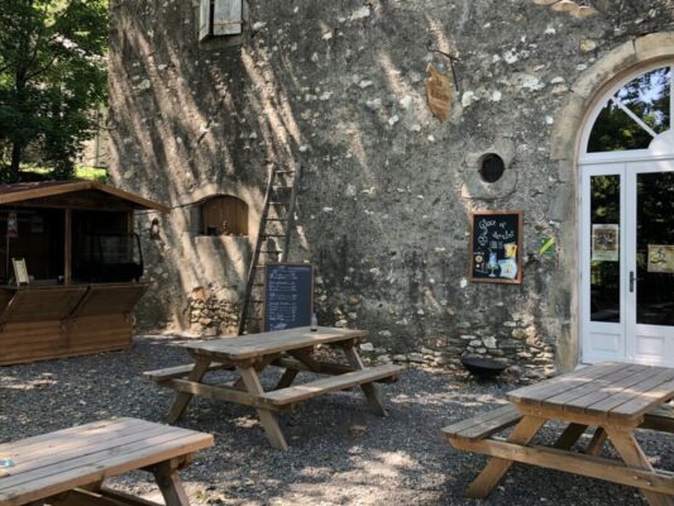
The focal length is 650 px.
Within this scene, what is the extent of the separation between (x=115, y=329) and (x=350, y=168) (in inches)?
137

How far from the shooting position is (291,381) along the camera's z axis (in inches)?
226

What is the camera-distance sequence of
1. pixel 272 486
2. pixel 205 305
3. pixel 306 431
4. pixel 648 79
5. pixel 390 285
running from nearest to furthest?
pixel 272 486
pixel 306 431
pixel 648 79
pixel 390 285
pixel 205 305

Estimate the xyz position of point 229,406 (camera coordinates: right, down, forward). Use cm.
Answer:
(-90, 129, 551)

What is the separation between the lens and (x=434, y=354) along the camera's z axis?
7101 mm

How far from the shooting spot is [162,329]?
9584mm

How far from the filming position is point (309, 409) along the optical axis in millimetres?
5495

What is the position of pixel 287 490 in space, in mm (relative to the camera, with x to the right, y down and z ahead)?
(-278, 1339, 3703)

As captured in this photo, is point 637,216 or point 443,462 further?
point 637,216

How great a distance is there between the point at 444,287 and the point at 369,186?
4.92 ft

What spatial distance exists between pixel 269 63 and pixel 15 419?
532cm

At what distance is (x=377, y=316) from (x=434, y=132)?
2.18 meters

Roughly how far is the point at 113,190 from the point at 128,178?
260cm

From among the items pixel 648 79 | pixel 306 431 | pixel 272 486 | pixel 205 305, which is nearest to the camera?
pixel 272 486

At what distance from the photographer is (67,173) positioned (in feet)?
42.7

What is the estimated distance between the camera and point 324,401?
19.0 ft

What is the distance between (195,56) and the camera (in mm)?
9387

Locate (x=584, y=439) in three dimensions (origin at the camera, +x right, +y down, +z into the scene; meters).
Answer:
(1.76, 1.33, 4.59)

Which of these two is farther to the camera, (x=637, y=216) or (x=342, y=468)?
(x=637, y=216)

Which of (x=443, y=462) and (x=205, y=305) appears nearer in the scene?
(x=443, y=462)

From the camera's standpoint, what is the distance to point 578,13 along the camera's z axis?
6314 millimetres

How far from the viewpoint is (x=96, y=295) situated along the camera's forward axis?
7.64 m

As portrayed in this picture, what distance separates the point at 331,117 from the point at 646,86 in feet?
11.5
